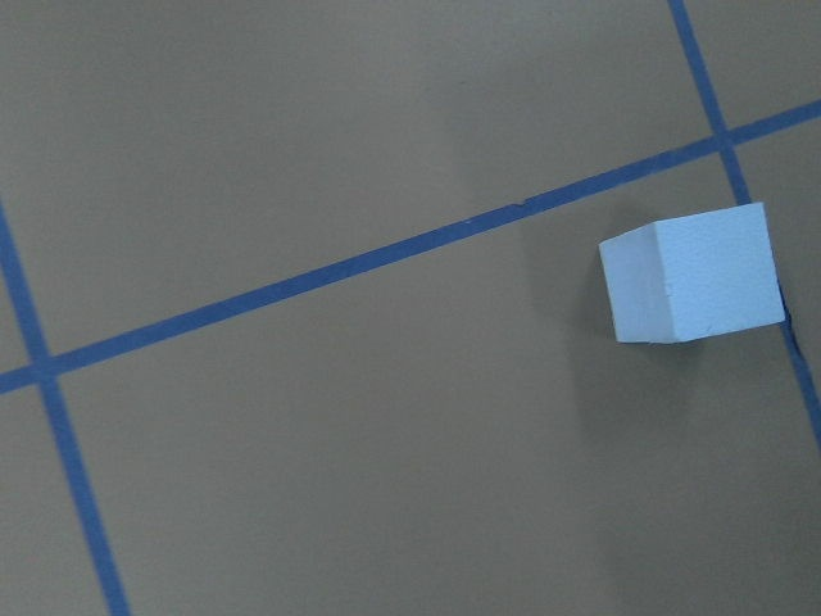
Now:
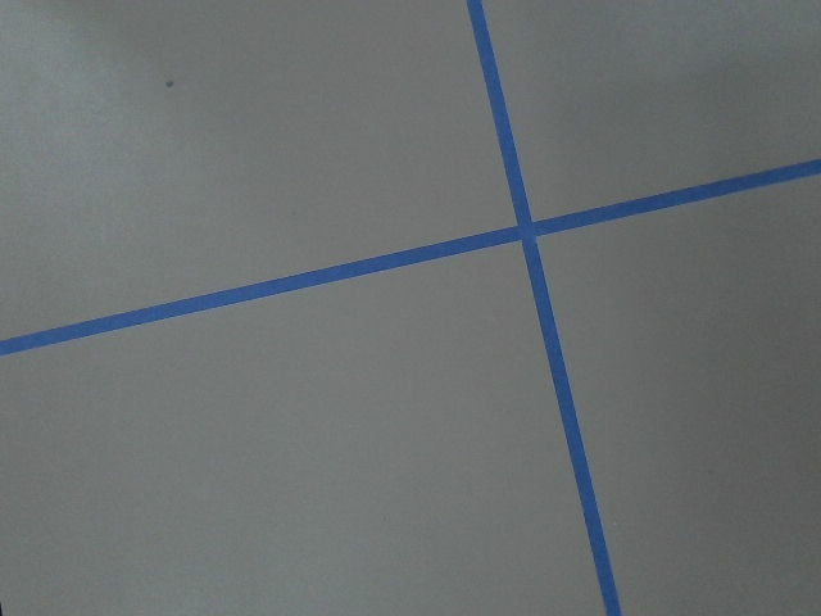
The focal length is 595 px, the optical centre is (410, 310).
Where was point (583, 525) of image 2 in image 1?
out of view
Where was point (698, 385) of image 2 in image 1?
[297, 532]
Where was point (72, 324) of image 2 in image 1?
out of view
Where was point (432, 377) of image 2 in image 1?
out of view
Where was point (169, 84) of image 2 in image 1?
out of view
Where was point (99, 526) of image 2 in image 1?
out of view
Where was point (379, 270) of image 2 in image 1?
out of view
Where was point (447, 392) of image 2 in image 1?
out of view
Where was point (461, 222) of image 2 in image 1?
out of view
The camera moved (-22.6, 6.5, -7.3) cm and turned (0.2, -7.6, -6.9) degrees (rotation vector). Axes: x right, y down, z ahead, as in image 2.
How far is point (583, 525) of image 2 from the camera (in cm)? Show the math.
In image 1: out of view, so can't triangulate
Depth by eye ≈ 39.8 cm
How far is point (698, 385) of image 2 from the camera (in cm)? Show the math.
In image 1: (297, 532)
Lens distortion: small
With the camera's turn undone = (297, 532) rotated by (-0.2, 7.6, 6.9) degrees = (352, 520)
Disparity in x = 352 - 698 = -346 px
Pixels from centre = 352 - 410 = -58 px
Depth = (focal length * move right - pixels from centre * move ahead) / disparity = (595 * (-22.6) - (-58) * (-7.3)) / (-346) = (-13447 - 423.4) / (-346) = -13870.4 / (-346) = 40.1 cm
